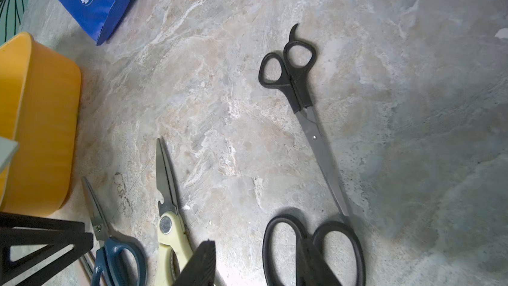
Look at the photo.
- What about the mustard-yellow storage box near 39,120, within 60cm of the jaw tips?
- Yes
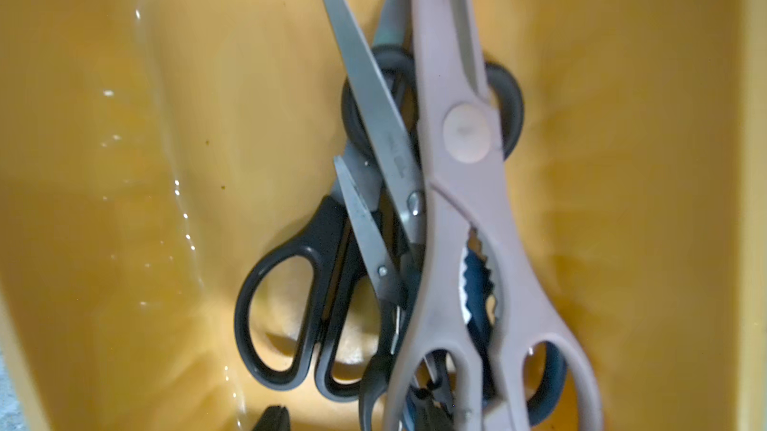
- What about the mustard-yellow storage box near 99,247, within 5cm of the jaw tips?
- No
